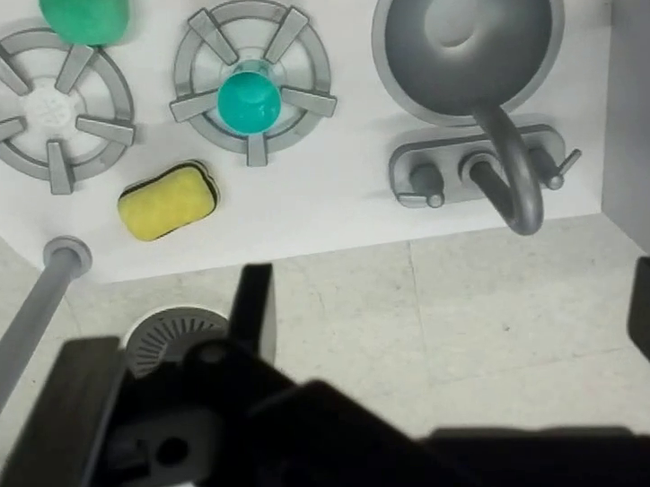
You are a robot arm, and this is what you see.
What's the camera-distance offset of point (x=490, y=308) beyond point (x=57, y=79) (meters)? A rough figure will do. Just the number.

0.68

Depth ordering question: point (x=442, y=231) in front of point (x=432, y=334) relative to the camera? Write 1 for yes and 0 for no.

1

Quick one: depth of point (x=363, y=260) (meters)? A rough figure will do. Just the number.

1.16

Quick one: point (x=188, y=278) nearer the lens than point (x=471, y=225)? Write 1 for yes and 0 for no.

0

Can you estimate how far point (x=490, y=308) is from point (x=188, y=278) (meters)? A rough figure will do. Just the number.

0.55

